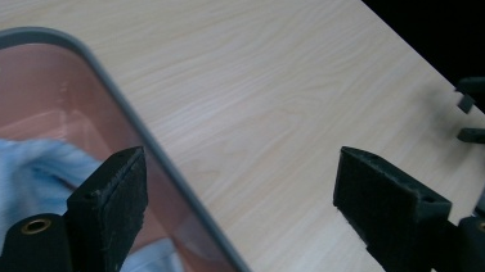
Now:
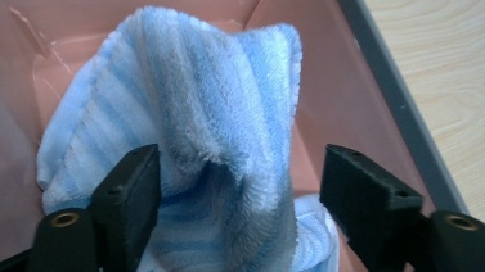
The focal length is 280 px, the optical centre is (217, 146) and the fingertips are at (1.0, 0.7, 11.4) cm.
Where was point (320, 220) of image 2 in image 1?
[162, 268]
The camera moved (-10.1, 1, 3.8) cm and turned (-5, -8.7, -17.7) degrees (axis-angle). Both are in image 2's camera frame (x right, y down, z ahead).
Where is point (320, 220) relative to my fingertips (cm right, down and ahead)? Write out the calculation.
Same point in image 1: (162, 268)
Lens distortion: small
Without the rotation = (162, 268) rotated by (5, 8.7, 17.7) degrees = (177, 223)
Shift in x = 177 − 320 = -143 px
Pixels from centre = 177 − 217 = -40 px
Depth = (focal length × move right − pixels from centre × move ahead) / shift = (280 × (-10.1) − (-40) × 3.8) / (-143) = (-2828 − (-152)) / (-143) = -2676 / (-143) = 18.7 cm
Right of the camera = (x − centre x) × depth / focal length = (320 − 217) × 18.7 / 280 = 6.9 cm
Down from the camera = (y − centre y) × depth / focal length = (220 − 146) × 18.7 / 280 = 4.9 cm
Offset = (right, down, depth) − fingertips = (6.9, 4.9, 18.7) − (1.0, 0.7, 11.4) = (5.9, 4.2, 7.3) cm
Between the fingers? no
